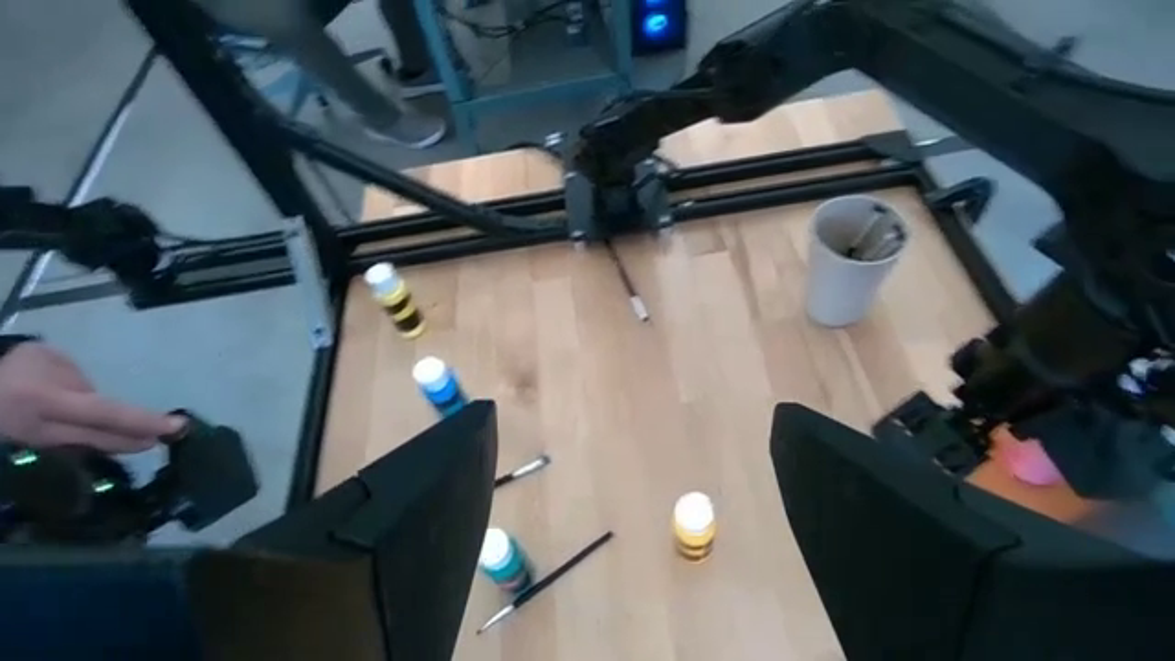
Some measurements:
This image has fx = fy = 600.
[request] Camera distance of the white cap at pixel (x=694, y=507)? (in cm)
[reply] I'd estimate 44.4 cm.
[request] the cup at pixel (x=858, y=237) how wide
(in cm)
[reply] roughly 7.4 cm
[request] what is distance between the white cap at pixel (x=694, y=507) and the cup at pixel (x=858, y=237)
(in cm)
[reply] 32.1 cm
[request] How far does the cup at pixel (x=858, y=237) extend at its longest? (in cm)
[reply] around 12.7 cm
